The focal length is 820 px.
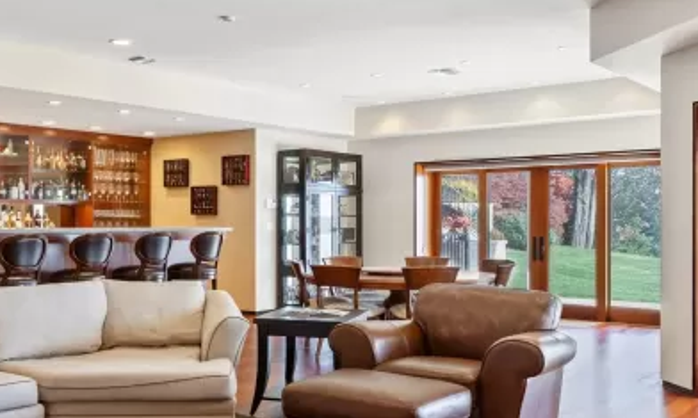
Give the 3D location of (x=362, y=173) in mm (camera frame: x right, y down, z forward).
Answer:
(173, -510, 11958)

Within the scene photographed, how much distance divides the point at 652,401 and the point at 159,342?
336 centimetres

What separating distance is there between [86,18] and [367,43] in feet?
7.94

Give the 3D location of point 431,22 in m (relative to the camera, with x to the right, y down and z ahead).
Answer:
(0.63, -1.45, 6.52)

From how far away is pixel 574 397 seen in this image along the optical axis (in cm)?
582

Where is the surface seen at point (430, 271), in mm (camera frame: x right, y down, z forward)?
(655, 518, 6854)

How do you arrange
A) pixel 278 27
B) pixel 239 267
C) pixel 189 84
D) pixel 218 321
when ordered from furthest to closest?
pixel 239 267
pixel 189 84
pixel 278 27
pixel 218 321

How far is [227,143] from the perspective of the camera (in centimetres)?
1058

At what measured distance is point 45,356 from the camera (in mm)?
4309

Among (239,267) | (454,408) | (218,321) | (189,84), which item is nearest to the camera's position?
(454,408)

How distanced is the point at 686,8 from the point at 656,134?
190 inches

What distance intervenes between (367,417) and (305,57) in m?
4.85

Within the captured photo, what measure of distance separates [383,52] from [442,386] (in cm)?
438

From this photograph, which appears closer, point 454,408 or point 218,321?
point 454,408

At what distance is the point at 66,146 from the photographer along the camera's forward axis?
34.9 ft

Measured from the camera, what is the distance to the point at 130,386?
386 cm

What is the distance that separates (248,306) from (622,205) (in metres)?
4.75

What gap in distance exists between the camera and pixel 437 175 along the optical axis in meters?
11.6

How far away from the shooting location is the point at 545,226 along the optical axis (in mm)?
10812

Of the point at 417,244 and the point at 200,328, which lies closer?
the point at 200,328

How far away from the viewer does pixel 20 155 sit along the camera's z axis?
10.1 metres

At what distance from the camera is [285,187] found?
1068 centimetres

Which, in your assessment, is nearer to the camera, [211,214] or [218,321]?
[218,321]
